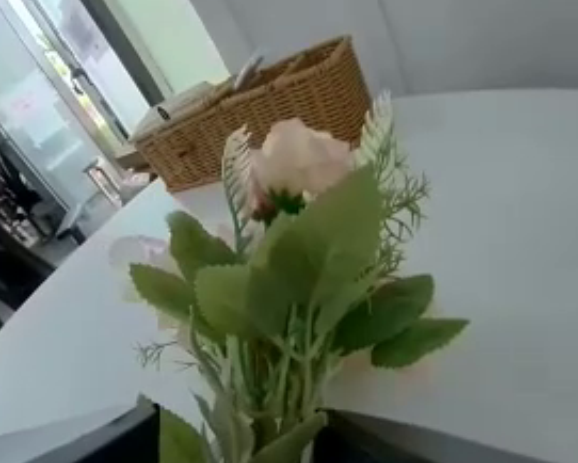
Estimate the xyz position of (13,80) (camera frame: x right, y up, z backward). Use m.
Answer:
(-2.190, 1.310, -1.963)

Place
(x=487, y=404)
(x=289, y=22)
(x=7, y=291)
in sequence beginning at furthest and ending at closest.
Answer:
(x=7, y=291) > (x=289, y=22) > (x=487, y=404)

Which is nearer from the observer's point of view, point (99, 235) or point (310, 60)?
point (310, 60)

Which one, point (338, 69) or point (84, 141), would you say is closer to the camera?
point (338, 69)

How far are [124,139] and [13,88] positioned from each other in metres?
1.240

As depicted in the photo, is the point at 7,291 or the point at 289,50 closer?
the point at 289,50

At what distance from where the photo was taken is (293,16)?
1.768 ft

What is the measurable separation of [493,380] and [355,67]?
0.315 meters

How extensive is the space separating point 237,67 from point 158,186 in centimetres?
35.1

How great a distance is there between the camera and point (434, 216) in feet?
0.707

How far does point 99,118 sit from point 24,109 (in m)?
0.915

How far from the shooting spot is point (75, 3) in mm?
1261

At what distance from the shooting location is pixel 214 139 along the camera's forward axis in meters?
0.362

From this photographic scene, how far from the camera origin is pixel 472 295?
0.162m

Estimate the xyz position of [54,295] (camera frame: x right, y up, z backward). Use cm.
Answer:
(-32.0, -8.5, -36.7)

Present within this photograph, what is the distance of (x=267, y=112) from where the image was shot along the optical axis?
0.318 m

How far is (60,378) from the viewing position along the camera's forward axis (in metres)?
0.235

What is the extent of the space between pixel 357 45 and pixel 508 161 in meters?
0.398

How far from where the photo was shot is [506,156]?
22.9 cm

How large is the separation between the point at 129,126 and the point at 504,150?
218.1 cm

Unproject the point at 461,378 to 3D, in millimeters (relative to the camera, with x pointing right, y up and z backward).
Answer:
(81, -65, -133)

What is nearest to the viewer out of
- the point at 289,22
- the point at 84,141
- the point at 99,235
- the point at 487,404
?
the point at 487,404

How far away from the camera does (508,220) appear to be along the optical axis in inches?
7.36
